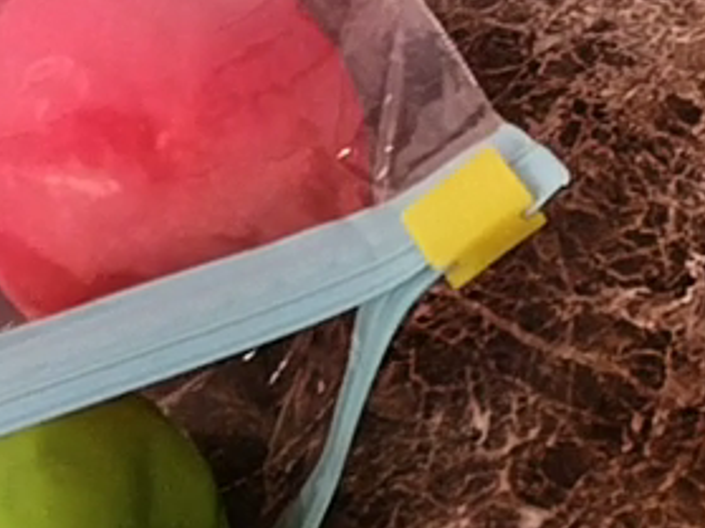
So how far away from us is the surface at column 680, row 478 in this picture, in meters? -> 0.140
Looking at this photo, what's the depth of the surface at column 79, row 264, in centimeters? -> 13.5
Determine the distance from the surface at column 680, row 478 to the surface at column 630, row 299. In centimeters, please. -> 3.3
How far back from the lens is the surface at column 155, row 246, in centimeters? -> 13.4
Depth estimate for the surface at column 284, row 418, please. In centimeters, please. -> 17.9
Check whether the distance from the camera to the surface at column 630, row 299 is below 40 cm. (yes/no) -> yes
